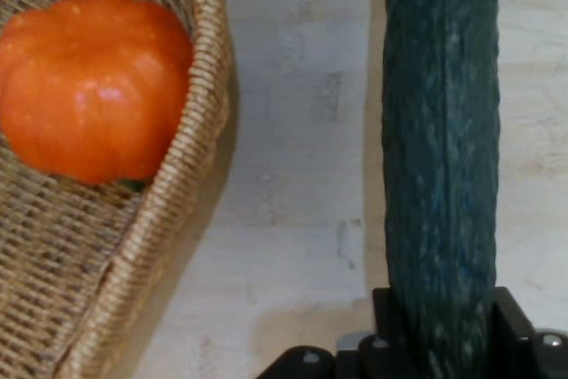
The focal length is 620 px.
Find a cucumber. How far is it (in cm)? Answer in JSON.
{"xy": [440, 64], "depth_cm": 15.8}
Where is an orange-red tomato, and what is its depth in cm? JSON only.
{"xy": [94, 68], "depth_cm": 22.1}
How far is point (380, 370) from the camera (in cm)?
12.2
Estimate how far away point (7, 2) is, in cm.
31.4
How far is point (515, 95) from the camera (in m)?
0.266
